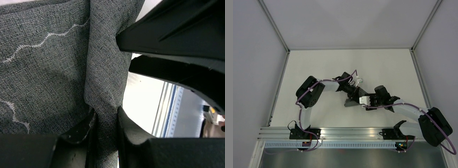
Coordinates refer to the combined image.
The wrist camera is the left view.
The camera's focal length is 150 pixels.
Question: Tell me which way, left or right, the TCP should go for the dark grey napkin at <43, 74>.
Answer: left

